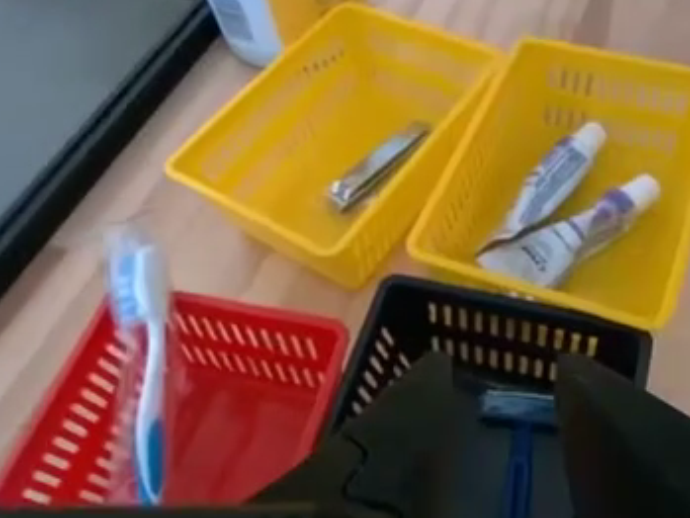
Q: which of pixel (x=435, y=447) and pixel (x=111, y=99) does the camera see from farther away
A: pixel (x=111, y=99)
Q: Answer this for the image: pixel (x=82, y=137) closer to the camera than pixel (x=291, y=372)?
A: no
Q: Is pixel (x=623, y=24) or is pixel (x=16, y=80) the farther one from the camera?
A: pixel (x=16, y=80)
